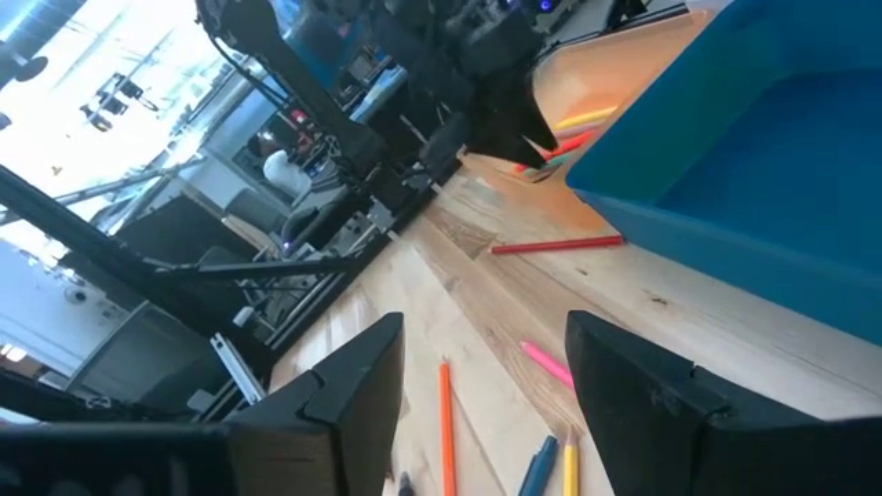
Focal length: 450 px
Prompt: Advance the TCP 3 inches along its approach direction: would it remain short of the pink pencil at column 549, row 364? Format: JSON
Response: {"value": true}

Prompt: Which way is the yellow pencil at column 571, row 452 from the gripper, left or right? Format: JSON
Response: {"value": "right"}

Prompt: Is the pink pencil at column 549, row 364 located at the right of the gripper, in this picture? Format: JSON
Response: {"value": true}

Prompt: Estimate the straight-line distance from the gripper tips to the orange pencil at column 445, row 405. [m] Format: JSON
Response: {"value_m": 0.267}

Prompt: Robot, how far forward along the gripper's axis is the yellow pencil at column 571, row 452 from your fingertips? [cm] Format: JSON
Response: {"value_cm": 9.6}

